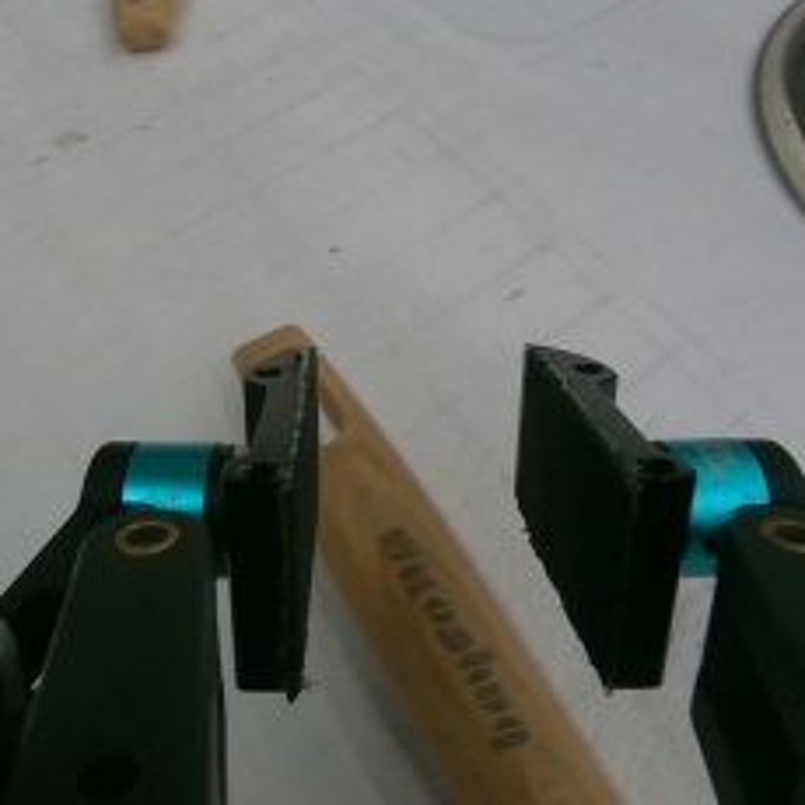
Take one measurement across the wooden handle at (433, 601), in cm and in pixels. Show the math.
Real size ~ 2.1 cm
Opposite edges: (373, 640), (476, 574)
Size in the image = sqrt((476 - 373)**2 + (640 - 574)**2) = 122 px
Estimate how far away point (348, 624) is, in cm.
14.3
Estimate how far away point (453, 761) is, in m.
0.121
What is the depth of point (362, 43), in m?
0.223
